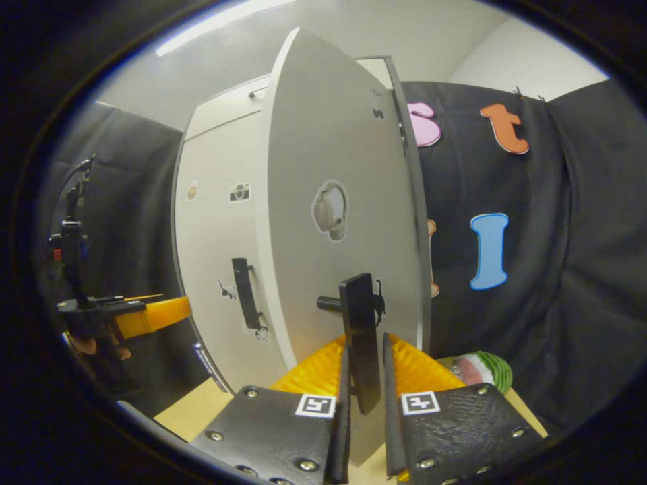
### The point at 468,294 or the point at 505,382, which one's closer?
point at 505,382

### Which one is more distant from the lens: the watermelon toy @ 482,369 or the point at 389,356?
watermelon toy @ 482,369

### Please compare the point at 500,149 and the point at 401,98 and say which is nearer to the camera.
point at 401,98

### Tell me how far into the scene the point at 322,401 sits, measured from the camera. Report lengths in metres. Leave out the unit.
0.064

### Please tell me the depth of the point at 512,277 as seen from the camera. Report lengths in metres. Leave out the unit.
0.475

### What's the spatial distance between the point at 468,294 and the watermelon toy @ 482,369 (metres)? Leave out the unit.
0.288

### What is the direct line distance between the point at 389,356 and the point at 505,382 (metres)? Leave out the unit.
0.556

